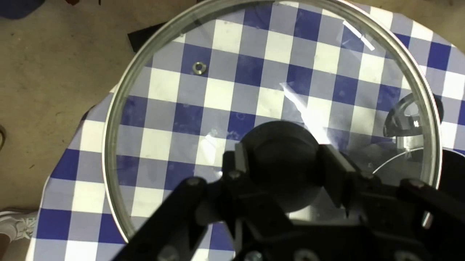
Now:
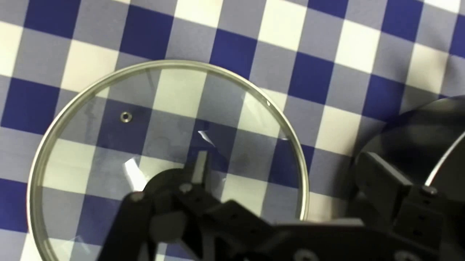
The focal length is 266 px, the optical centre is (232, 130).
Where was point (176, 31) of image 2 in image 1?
[206, 116]
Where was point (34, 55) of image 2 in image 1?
[123, 139]
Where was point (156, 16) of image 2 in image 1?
[194, 109]
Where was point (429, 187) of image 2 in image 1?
on the gripper
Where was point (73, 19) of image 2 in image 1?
[145, 115]
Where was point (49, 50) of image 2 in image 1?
[132, 135]
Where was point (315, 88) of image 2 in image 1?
hidden
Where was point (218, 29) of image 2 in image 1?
[232, 112]
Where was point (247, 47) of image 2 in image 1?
[251, 121]
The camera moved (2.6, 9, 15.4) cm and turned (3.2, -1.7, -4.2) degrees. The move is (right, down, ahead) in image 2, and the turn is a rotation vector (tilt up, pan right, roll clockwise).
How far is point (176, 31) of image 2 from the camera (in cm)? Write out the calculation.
Match in image 1: (206, 116)
Lens distortion: small
With the camera's turn undone = (206, 116) rotated by (-3.2, 1.7, 4.2) degrees = (215, 129)
Disparity in y = 129 - 31 = 98 px
Pixels from centre = 129 - 130 = -1 px
Depth = (focal length * move down - pixels from centre * move ahead) / disparity = (266 * 9 - (-1) * 15.4) / 98 = (2394 - (-15.4)) / 98 = 2409.4 / 98 = 24.6 cm
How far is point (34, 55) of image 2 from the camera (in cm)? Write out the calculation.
Match in image 1: (123, 139)
Lens distortion: small
With the camera's turn undone = (123, 139) rotated by (-3.2, 1.7, 4.2) degrees = (131, 146)
Disparity in x = 131 - 34 = 97 px
Pixels from centre = 131 - 232 = -101 px
Depth = (focal length * move right - pixels from centre * move ahead) / disparity = (266 * 2.6 - (-101) * 15.4) / 97 = (691.6 - (-1555.4)) / 97 = 2247 / 97 = 23.2 cm
